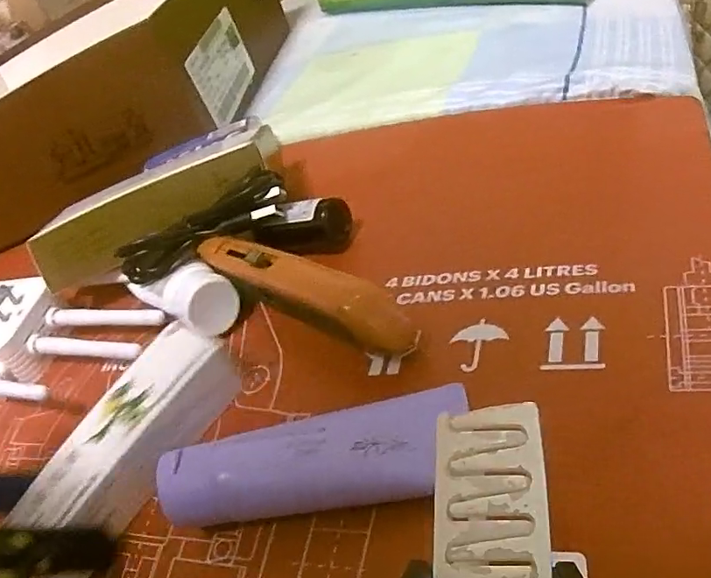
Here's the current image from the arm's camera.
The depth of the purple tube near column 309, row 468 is 21 cm.
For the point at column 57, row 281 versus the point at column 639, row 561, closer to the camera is the point at column 639, row 561.
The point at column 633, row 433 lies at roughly 19 cm from the camera.
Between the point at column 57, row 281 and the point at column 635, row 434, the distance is 31 cm.
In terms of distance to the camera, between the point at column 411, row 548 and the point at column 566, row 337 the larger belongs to the point at column 566, row 337.
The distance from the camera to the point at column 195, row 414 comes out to 26 cm.
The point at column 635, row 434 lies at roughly 19 cm from the camera.
